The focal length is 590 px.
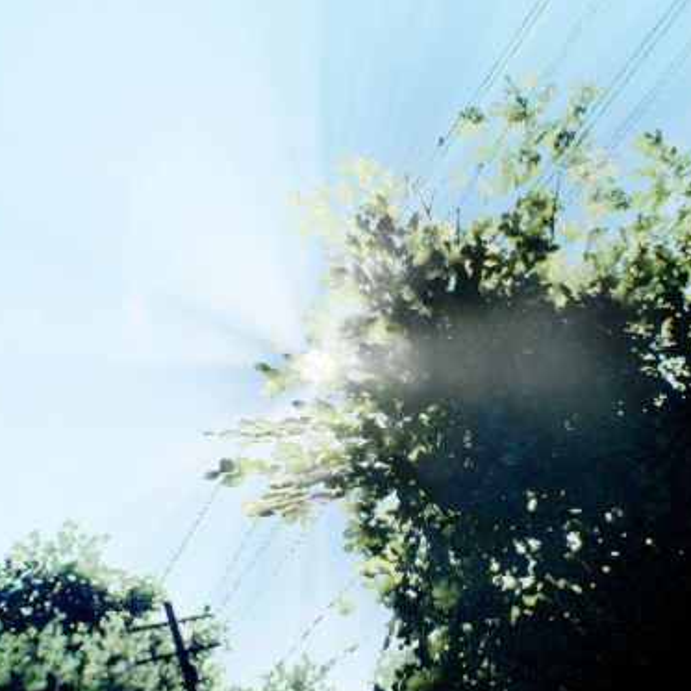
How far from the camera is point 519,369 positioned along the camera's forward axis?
3.59 m

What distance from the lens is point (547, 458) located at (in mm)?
3995

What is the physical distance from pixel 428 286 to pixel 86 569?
34.4 meters

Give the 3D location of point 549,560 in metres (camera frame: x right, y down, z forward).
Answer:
(1.10, 1.14, 2.95)

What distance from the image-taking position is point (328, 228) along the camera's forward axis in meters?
4.59

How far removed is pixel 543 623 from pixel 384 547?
4.20ft

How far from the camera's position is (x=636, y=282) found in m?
4.10

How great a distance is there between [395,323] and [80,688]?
73.3 ft

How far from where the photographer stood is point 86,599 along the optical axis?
105 ft

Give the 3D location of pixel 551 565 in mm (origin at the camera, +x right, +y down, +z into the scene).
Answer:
(1189, 1257, 3168)

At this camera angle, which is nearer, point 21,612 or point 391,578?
point 391,578

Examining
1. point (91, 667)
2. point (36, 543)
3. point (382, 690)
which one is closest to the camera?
point (382, 690)

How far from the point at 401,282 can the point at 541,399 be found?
1359 millimetres

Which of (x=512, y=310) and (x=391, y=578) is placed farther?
(x=391, y=578)

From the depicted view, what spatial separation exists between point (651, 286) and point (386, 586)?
285 cm

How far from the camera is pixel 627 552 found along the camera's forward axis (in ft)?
10.9

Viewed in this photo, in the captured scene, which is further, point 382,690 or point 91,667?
point 91,667

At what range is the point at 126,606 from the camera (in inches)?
1253

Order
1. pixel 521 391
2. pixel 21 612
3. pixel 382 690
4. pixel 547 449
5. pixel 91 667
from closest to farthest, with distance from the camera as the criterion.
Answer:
pixel 547 449, pixel 521 391, pixel 382 690, pixel 91 667, pixel 21 612

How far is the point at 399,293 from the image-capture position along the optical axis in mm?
4373

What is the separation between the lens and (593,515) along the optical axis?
2.72m

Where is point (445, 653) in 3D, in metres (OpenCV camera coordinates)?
(0.75, 2.26, 4.09)

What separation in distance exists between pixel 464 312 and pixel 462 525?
165cm
